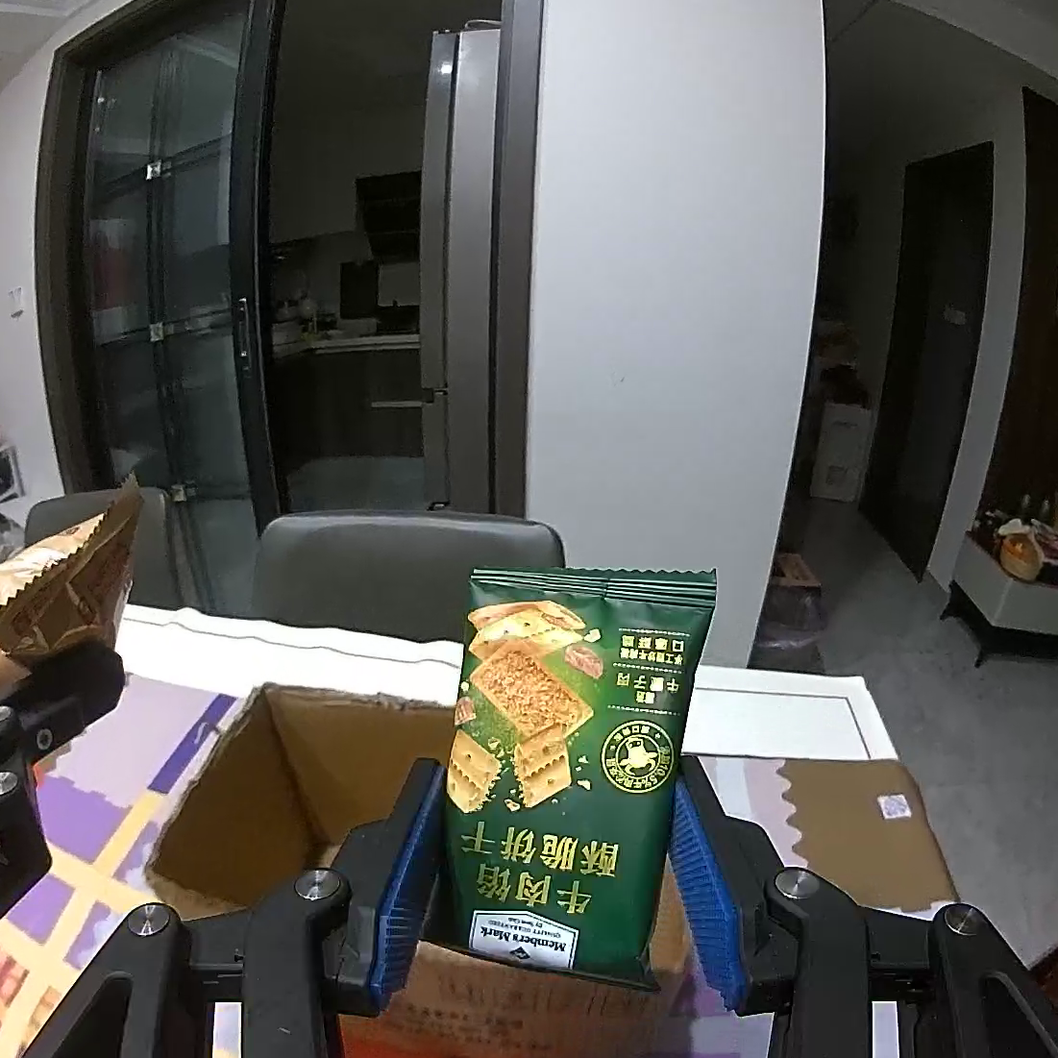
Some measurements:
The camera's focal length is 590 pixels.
(1) Planning a pinch grasp: is the green pack narrower than the 1 inch finger gap?
Solution: No.
(2) How far away from the viewer does the cardboard box at (307,764) sit in inches?
Solution: 13.4 inches.
(3) Where along the depth axis is the green pack, counting from the camera in inches?
Solution: 4.4 inches.
